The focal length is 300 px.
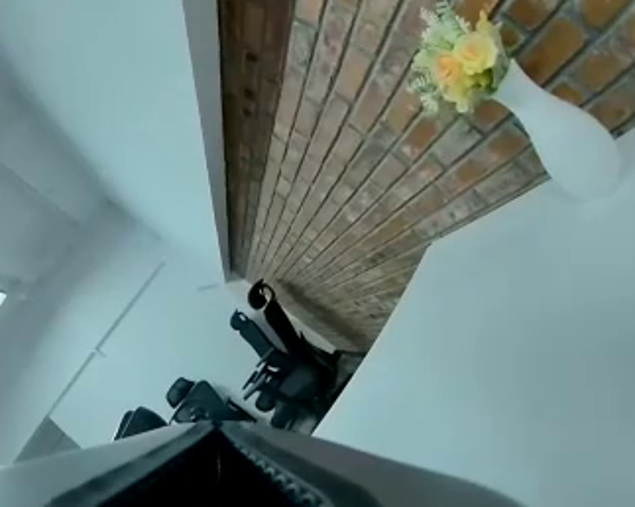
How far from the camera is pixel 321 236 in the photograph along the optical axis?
116.7 cm

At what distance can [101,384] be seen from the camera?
228.8 cm

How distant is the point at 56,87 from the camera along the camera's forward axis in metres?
0.874

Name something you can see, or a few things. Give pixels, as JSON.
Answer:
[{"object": "table", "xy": [616, 407]}]

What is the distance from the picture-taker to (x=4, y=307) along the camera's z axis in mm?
1905

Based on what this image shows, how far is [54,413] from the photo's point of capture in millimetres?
2057

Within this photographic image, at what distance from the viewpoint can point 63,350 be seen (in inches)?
87.28

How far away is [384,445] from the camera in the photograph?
426mm

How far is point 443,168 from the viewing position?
1.988ft

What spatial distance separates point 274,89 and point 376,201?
15.14 inches

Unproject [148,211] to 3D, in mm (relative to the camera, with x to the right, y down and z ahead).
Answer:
(-1267, -342, 2001)

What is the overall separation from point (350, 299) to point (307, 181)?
805mm

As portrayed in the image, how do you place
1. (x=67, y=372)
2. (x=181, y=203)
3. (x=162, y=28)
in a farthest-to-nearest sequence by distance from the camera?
(x=67, y=372) → (x=181, y=203) → (x=162, y=28)

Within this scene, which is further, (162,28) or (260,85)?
(260,85)

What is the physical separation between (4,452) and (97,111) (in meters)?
3.991

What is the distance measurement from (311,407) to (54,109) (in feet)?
7.888

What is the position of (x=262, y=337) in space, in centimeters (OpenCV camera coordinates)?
(-47.6, 76.0, 260.3)

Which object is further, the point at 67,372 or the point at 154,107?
the point at 67,372
